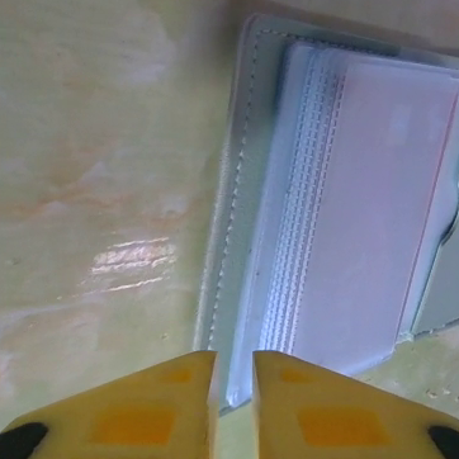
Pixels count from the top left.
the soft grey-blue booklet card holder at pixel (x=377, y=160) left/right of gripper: Right
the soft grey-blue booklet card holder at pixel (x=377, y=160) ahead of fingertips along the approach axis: 50 millimeters
